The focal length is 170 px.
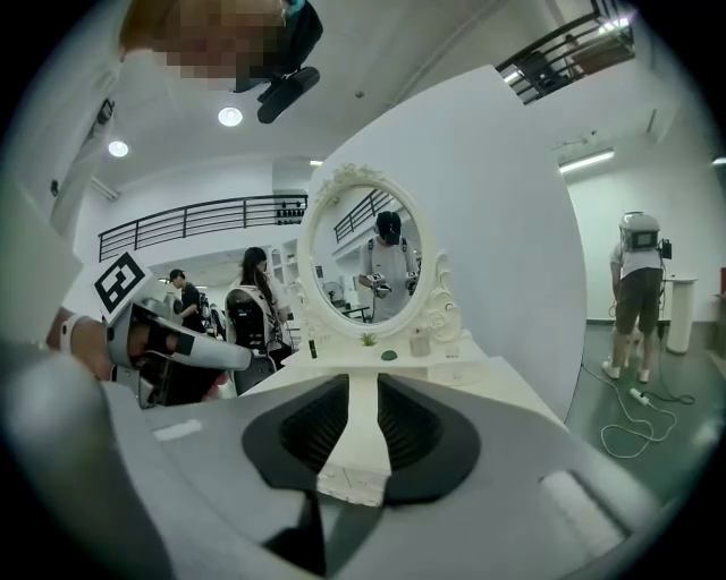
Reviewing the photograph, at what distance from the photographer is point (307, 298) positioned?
0.719 metres

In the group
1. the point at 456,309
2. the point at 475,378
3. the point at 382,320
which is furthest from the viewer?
the point at 382,320

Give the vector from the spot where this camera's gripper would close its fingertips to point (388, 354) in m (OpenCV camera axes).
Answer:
(0.098, 0.170, 0.460)

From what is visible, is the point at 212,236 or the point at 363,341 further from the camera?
the point at 212,236

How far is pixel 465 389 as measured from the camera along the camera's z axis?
0.422m

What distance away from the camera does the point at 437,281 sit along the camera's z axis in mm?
563

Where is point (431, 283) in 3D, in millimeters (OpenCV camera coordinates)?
(238, -19, 565)

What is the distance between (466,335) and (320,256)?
0.668m

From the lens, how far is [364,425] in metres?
0.371

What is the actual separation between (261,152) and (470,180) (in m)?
5.393

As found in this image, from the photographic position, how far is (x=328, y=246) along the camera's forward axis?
72.9cm

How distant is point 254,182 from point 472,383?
5.565m

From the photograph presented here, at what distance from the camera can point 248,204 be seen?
367.4 centimetres

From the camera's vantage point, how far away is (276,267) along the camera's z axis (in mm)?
2463

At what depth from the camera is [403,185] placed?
58.5 centimetres

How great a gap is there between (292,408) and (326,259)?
714 millimetres

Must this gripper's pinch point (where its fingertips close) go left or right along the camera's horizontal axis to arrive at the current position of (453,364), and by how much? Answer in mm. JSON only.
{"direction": "right", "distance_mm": 274}

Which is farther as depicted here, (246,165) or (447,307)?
(246,165)

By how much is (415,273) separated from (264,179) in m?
5.240

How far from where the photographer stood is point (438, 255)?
0.548m

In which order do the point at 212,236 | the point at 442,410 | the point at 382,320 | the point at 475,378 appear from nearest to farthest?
the point at 442,410
the point at 475,378
the point at 382,320
the point at 212,236

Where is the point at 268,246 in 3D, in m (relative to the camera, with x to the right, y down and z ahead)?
(-2.247, -1.029, 3.763)

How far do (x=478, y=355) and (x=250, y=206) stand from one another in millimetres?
5100

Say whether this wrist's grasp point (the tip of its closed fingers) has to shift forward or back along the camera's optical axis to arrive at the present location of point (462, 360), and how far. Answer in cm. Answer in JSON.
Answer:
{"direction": "forward", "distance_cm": 33.1}

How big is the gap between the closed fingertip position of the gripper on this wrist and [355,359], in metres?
0.523

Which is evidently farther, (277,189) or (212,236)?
(277,189)

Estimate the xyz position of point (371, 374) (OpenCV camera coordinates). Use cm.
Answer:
(3.6, 32.2, 60.9)
